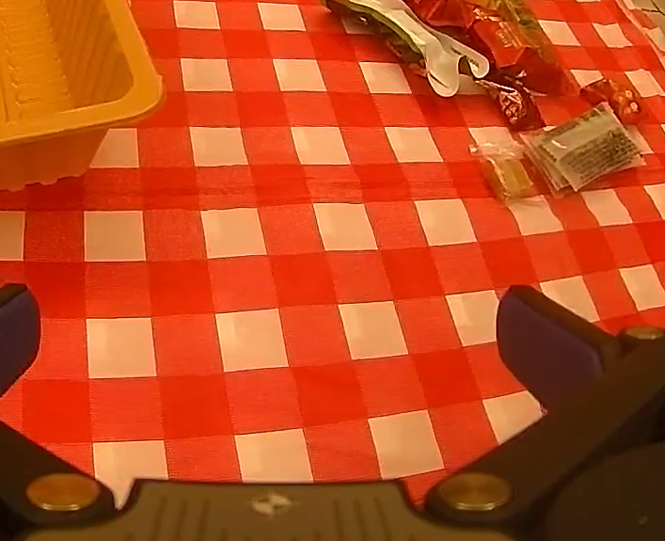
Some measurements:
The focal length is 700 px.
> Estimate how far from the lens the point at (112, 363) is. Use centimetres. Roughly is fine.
28 centimetres
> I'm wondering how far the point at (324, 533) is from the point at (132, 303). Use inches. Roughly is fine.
10 inches
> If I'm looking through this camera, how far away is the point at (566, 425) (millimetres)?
79 millimetres
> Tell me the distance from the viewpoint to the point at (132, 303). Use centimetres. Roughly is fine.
30 centimetres
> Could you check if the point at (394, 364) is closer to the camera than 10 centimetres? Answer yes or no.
No
